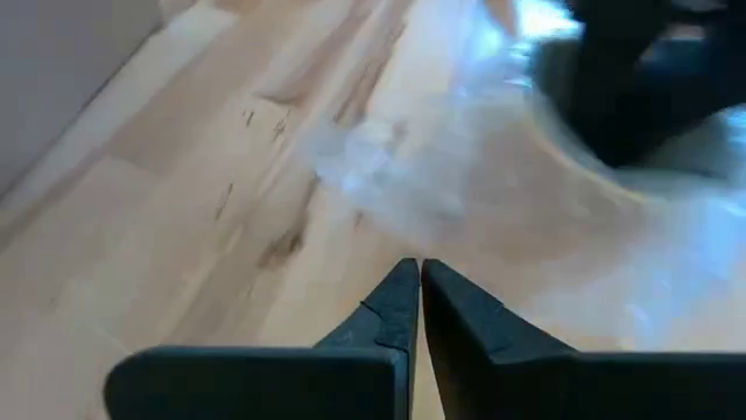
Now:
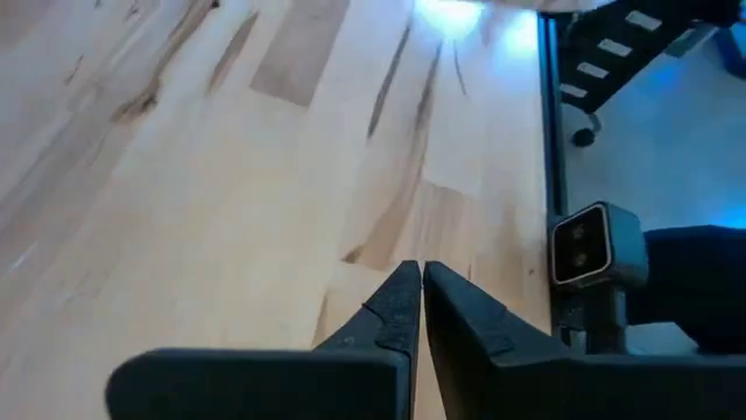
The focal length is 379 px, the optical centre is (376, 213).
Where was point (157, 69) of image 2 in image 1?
[303, 199]
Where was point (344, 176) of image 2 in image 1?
hidden
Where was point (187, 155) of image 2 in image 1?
[335, 311]
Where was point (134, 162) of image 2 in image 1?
[280, 321]
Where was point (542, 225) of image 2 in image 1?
out of view
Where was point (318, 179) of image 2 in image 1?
hidden
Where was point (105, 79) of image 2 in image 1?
[252, 215]
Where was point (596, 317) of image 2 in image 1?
out of view
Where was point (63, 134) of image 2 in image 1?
[210, 285]
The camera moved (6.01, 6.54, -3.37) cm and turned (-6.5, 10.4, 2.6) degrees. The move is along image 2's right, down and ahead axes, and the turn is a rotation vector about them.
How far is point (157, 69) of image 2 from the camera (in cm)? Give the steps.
Same point in image 1: (303, 199)
Lens distortion: small
Corrected for the turn = (303, 199) rotated by (6.5, -10.4, -2.6) degrees = (225, 159)
Disparity in y = 159 - 69 = 90 px
Pixels from centre = 159 - 213 = -54 px
Depth = (focal length × move down - pixels from centre × move ahead) / disparity = (379 × 6.54 - (-54) × (-3.37)) / 90 = (2478.66 - 181.98) / 90 = 2296.68 / 90 = 25.5 cm
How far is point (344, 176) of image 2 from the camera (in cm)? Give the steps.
Same point in image 1: hidden, so can't triangulate
Depth by eye ≈ 25.3 cm
